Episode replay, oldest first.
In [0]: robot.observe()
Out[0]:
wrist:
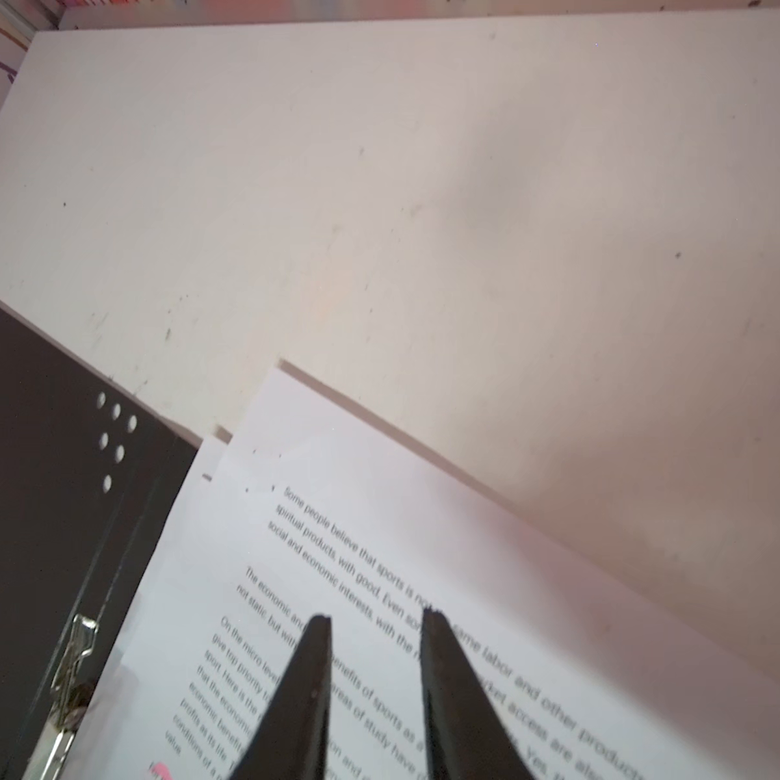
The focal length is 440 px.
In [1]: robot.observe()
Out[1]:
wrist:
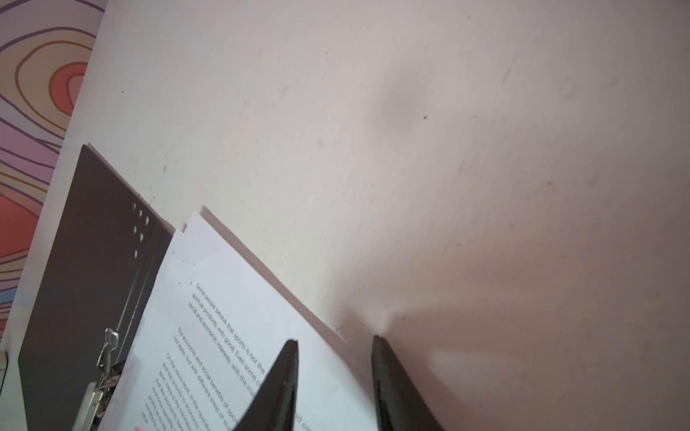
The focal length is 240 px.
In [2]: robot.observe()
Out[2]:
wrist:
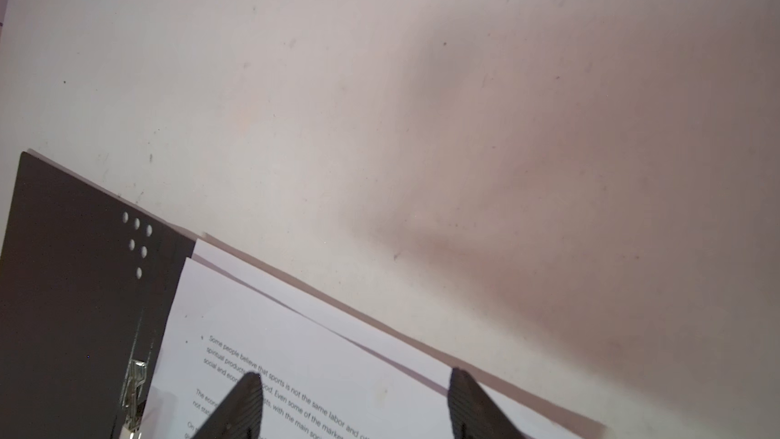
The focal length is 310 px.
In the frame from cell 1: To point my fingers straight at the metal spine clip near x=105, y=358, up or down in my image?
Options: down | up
down

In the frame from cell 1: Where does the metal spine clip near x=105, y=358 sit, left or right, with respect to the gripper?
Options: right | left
left

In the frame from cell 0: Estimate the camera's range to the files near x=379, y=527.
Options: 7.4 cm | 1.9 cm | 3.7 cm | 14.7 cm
14.7 cm

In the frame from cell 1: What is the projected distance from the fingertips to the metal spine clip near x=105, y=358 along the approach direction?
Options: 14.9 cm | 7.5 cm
7.5 cm

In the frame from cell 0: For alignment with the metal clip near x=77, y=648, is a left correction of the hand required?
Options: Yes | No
Yes

